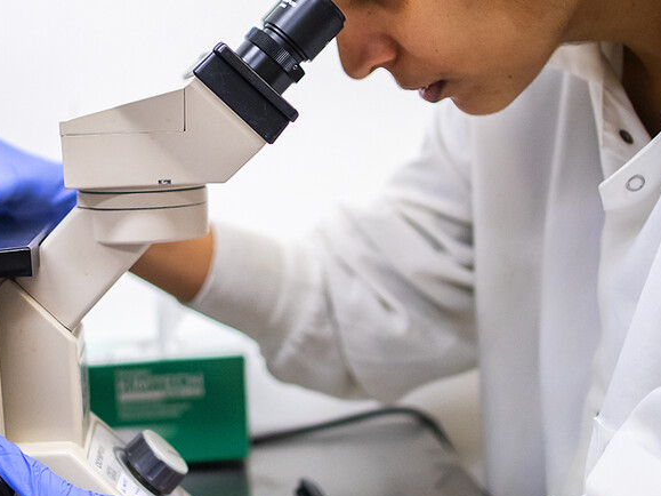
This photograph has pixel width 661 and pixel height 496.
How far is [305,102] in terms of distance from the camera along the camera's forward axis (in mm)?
1446

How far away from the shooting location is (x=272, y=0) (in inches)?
55.1

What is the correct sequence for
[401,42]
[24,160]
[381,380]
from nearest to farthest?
[401,42]
[24,160]
[381,380]

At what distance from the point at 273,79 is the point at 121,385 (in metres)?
0.57

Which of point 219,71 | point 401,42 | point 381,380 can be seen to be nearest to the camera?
point 219,71

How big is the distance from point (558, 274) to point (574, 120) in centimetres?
17

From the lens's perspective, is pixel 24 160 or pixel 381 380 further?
pixel 381 380

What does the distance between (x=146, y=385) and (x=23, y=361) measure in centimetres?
46

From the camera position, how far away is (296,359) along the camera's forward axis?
1324mm

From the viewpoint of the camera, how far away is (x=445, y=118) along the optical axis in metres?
1.34

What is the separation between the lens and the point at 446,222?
4.46ft

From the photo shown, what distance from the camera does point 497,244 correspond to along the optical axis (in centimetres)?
127

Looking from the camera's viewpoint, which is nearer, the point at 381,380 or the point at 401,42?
the point at 401,42

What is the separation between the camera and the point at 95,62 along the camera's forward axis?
4.52 ft

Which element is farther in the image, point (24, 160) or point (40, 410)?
point (24, 160)

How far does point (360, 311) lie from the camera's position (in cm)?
133

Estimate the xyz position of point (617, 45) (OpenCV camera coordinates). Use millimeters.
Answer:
(295, -215, 1137)

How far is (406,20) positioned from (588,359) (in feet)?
1.54

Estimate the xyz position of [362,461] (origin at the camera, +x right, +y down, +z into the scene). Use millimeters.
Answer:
(34, 260, 1324)

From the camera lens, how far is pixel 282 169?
145 cm

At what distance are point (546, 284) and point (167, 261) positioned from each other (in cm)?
43

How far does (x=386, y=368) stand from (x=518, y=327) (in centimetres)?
18

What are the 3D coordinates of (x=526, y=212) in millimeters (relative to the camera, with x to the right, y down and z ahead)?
(222, -44, 1257)
